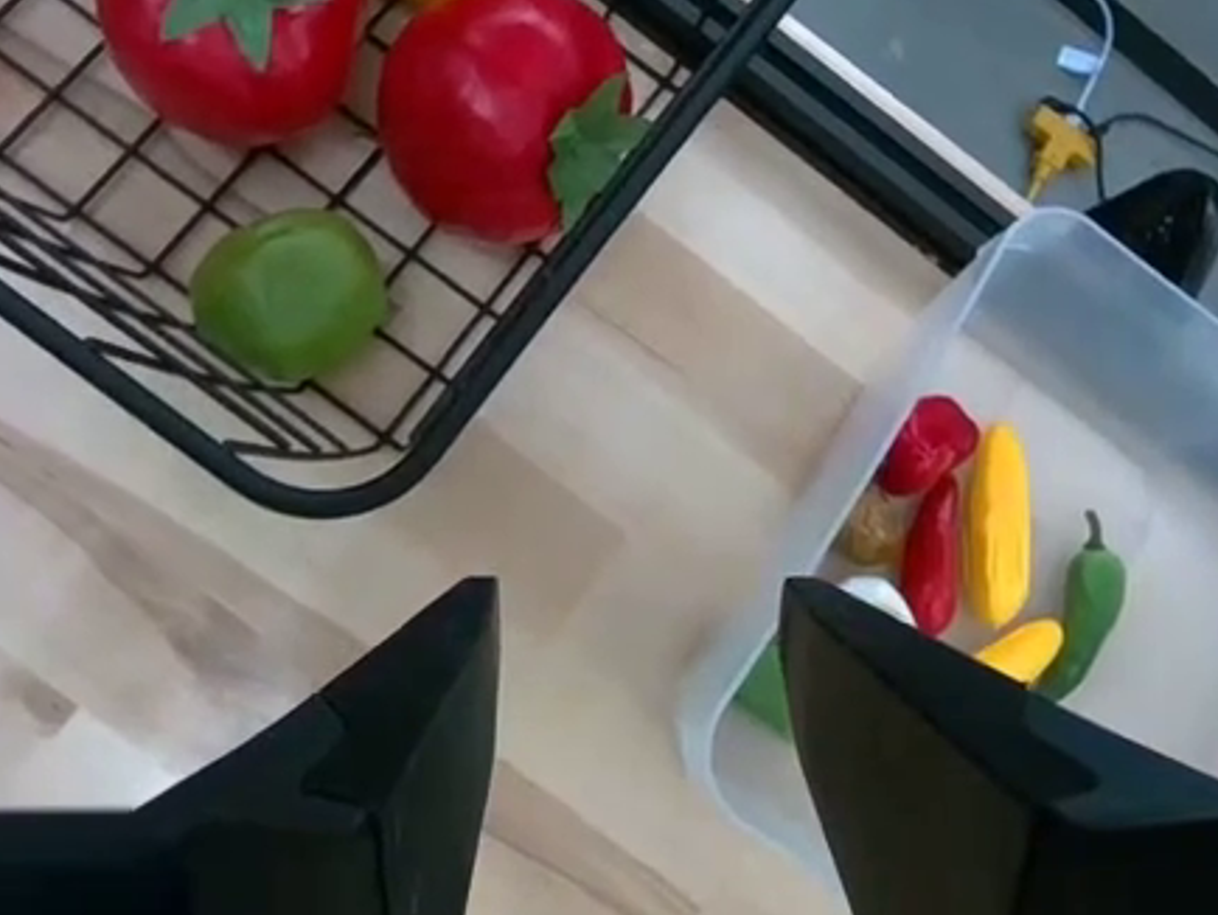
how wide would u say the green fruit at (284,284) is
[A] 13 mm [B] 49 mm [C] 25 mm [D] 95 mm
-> B
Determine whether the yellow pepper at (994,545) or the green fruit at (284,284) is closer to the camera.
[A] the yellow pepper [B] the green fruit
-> B
